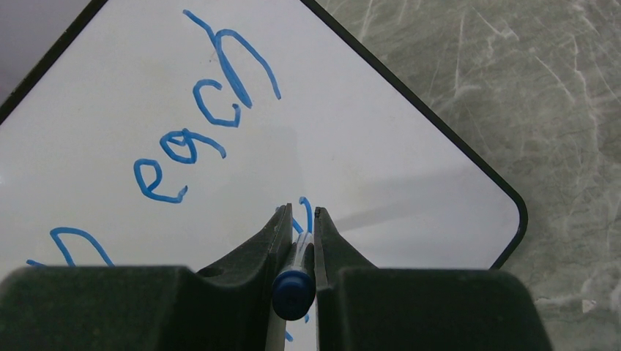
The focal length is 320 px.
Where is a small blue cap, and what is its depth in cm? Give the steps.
Pixel: (294, 284)
Edges: (291, 319), (295, 270)
Size in pixels = sqrt((295 - 291)^2 + (319 - 270)^2) = 49 px
Actual size: about 1.2 cm
Distance from the camera = focal length * actual size / size in pixels = 320 * 1.2 / 49 = 7.8 cm
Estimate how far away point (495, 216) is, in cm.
21.2
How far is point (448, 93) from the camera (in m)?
0.307
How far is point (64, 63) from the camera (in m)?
0.170
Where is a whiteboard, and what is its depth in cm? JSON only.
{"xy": [307, 126], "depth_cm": 19.0}
